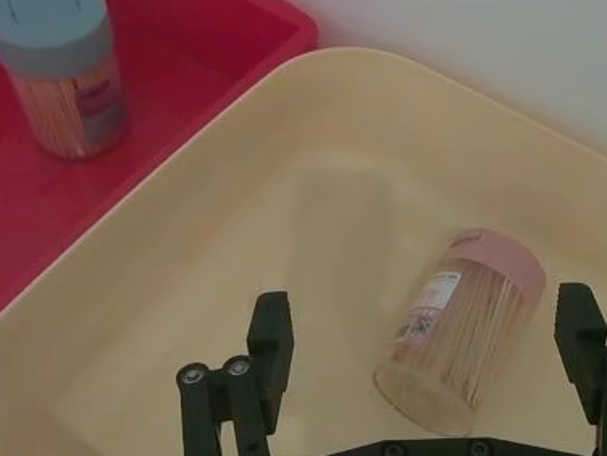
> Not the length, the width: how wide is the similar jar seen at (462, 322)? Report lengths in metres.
Probably around 0.046m.
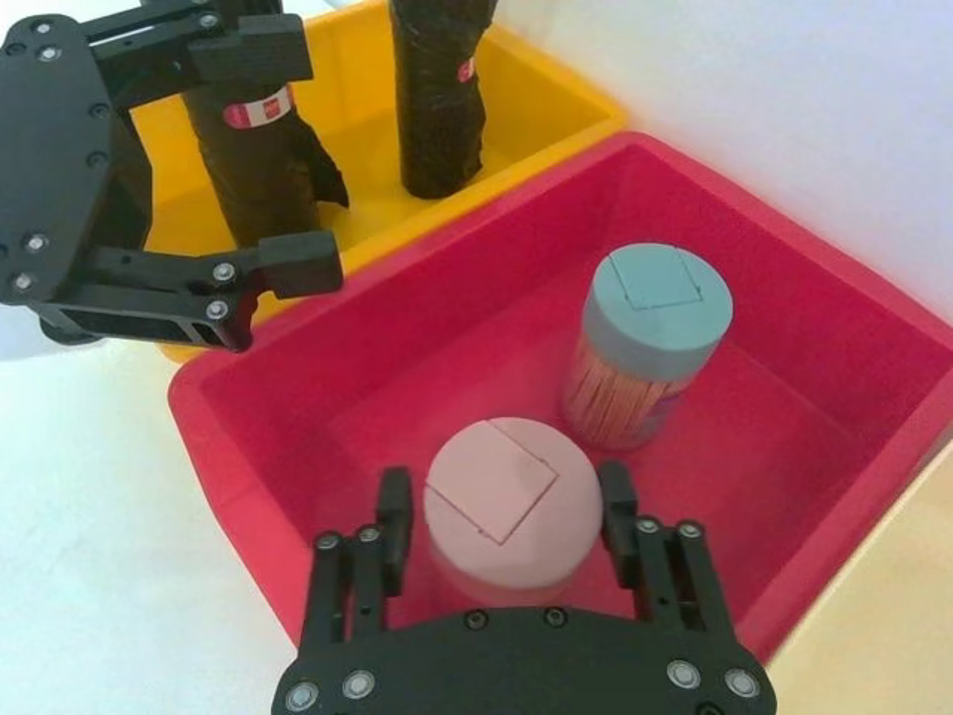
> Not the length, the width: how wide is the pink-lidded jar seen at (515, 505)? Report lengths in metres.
Probably around 0.043m.
